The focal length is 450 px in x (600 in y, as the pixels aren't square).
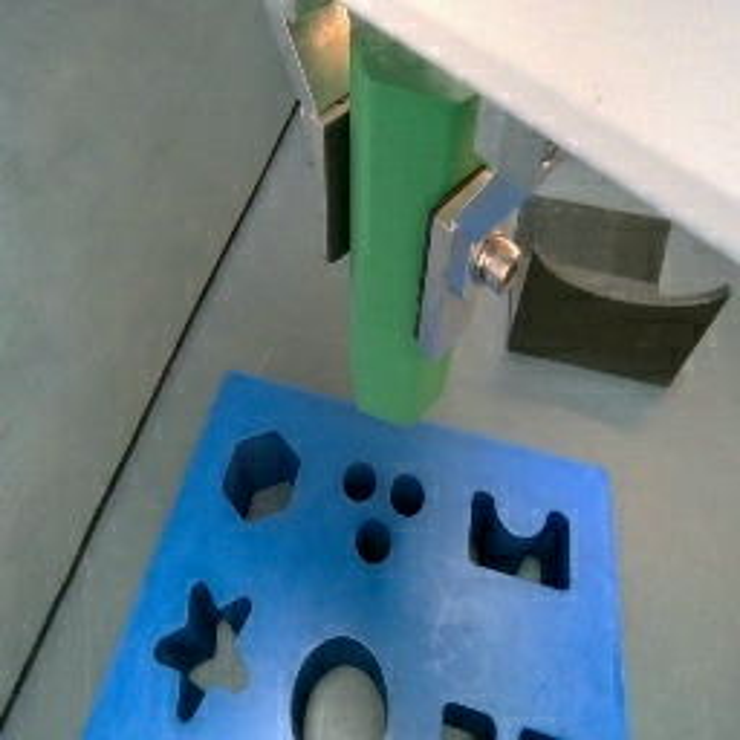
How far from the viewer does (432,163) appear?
0.396 ft

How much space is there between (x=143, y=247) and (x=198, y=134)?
4.19 inches

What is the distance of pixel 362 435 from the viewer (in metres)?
0.261

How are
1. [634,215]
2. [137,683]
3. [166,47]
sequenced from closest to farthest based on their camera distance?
1. [137,683]
2. [634,215]
3. [166,47]

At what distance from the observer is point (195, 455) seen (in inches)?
10.13

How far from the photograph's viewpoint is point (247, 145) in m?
0.440

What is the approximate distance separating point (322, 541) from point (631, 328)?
23.6 centimetres

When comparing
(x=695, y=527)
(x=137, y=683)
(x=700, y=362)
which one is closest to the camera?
(x=137, y=683)

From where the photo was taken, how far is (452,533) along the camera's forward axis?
23.3cm

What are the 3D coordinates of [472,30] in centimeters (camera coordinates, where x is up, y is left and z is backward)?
(4.1, -1.8, -7.1)

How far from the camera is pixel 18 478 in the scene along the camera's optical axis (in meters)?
0.260

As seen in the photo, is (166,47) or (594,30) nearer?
(594,30)

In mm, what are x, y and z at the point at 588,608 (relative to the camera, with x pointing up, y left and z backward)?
(-84, -108, -214)

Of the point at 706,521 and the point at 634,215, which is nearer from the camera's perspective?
the point at 706,521

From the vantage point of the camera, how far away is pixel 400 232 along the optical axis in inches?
5.34

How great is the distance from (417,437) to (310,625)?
0.313 feet

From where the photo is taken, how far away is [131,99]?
35.8cm

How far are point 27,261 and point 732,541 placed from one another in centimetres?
46.2

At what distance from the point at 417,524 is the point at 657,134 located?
19.4 centimetres

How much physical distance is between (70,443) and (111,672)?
0.124 m

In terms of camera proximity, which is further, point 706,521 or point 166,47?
point 166,47

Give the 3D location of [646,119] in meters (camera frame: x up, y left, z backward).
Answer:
(0.027, -0.040, -0.063)

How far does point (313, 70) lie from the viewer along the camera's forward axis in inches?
4.89
